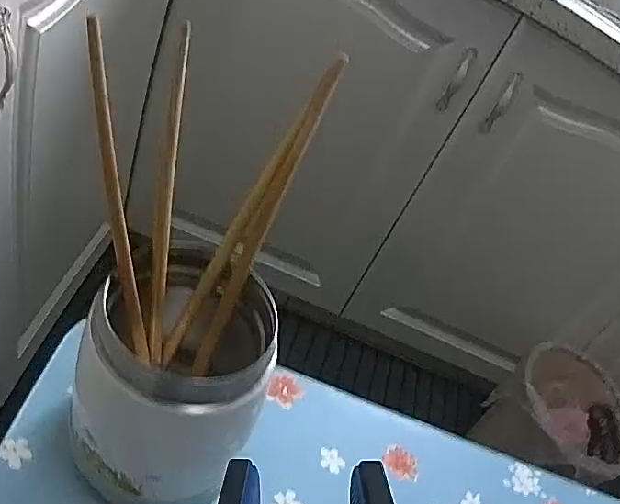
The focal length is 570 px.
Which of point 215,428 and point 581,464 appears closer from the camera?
point 215,428

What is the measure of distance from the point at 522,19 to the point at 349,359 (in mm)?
713

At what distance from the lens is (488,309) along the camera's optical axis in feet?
3.32

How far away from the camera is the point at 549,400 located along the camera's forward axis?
985 millimetres

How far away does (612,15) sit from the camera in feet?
3.35

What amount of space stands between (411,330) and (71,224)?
0.65 metres

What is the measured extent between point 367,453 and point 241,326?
0.16m

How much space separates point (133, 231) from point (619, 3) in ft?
3.71

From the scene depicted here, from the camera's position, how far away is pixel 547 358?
0.96 meters

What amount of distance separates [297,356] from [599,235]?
1.959ft

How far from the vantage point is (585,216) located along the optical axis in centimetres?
84.3

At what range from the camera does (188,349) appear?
10.74 inches

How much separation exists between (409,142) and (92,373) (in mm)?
694

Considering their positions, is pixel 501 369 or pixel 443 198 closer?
pixel 443 198

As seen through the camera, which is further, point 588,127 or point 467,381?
point 467,381

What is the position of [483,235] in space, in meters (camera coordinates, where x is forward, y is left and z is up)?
(0.915, -0.288, 0.033)

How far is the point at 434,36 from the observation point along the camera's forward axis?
729 millimetres

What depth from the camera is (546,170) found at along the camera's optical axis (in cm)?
81.3

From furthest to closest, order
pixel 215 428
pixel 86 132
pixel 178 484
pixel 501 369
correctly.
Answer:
pixel 501 369 > pixel 86 132 > pixel 178 484 > pixel 215 428

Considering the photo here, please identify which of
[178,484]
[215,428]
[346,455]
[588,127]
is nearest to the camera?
[215,428]

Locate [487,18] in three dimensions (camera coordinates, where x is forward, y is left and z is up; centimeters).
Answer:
(69.5, -23.5, 32.2)

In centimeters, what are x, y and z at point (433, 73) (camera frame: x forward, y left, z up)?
(76.5, -17.2, 25.6)

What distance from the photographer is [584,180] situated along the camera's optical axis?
805mm
